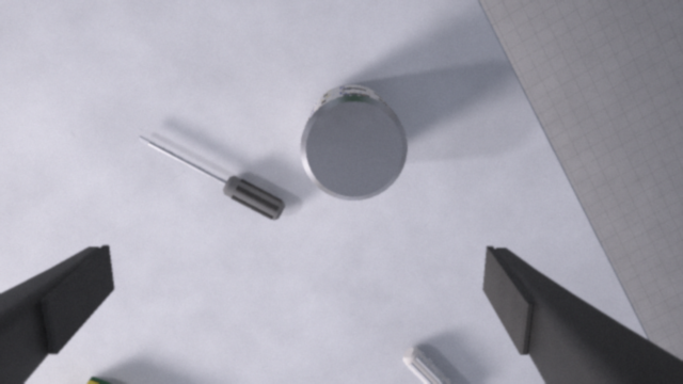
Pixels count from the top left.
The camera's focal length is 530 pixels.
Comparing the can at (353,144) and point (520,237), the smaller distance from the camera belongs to the can at (353,144).
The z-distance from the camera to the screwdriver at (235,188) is 46.4cm.
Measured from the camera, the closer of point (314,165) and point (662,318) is point (314,165).
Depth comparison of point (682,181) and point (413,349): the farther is point (682,181).
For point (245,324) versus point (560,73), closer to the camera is point (245,324).
